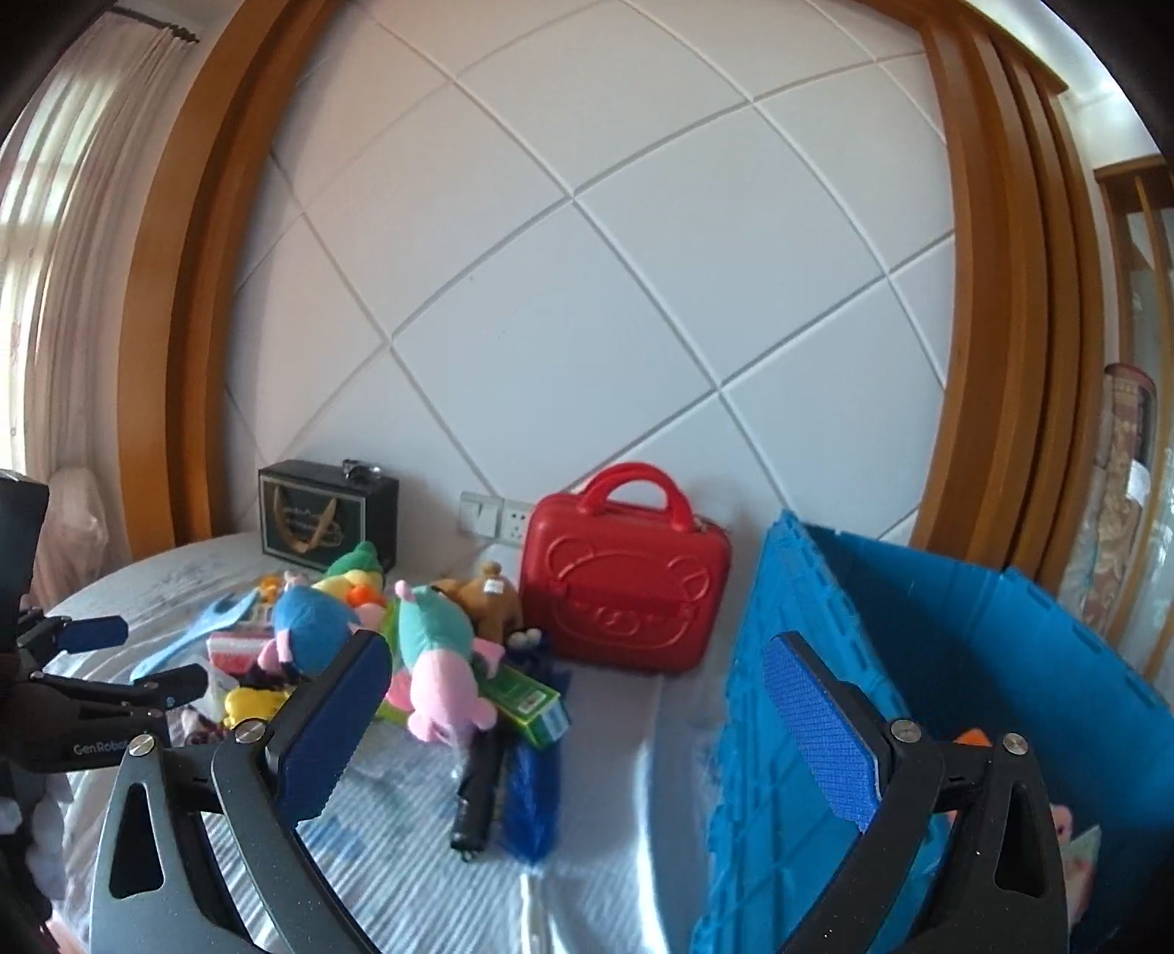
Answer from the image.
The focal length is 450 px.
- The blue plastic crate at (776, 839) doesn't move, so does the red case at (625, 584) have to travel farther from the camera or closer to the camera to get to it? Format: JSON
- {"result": "closer"}
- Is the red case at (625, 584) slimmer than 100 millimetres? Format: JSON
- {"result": false}
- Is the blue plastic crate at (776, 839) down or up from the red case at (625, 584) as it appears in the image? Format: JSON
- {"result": "down"}
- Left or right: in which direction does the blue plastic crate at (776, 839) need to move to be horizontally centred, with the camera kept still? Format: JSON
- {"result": "left"}
